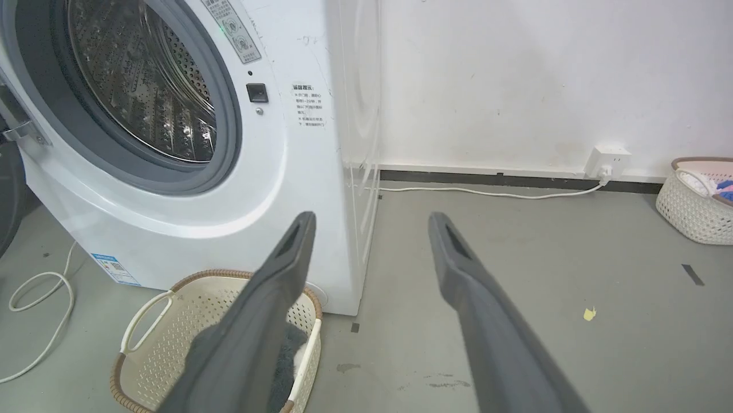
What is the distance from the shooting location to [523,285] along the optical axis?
0.66m

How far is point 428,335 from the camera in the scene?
1.893ft

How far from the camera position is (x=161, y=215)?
500 mm

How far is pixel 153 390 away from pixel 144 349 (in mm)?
74

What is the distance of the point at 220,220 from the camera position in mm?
478

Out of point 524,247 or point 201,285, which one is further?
point 524,247

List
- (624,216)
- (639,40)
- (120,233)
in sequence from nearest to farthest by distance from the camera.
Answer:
(120,233) < (639,40) < (624,216)

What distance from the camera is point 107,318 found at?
2.074ft

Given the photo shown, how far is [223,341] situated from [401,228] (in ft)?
2.54

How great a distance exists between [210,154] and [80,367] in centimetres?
52.8

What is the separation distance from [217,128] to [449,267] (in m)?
0.37

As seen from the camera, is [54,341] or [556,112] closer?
[54,341]

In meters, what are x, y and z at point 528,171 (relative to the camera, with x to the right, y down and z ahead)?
(0.524, -0.099, 0.886)

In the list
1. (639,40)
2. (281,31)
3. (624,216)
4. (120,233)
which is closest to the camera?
(281,31)

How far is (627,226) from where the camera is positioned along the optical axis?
0.78m

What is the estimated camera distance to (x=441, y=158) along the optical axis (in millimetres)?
905

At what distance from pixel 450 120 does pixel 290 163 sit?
24.32 inches

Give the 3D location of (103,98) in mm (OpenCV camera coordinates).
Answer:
(-463, -182, 478)

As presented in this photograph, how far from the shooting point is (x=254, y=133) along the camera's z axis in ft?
1.20

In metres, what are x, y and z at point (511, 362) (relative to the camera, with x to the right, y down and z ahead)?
(0.031, 0.034, 0.058)

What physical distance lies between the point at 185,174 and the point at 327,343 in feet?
1.37

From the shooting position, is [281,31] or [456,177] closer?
[281,31]

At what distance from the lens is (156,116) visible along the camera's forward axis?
21.56 inches
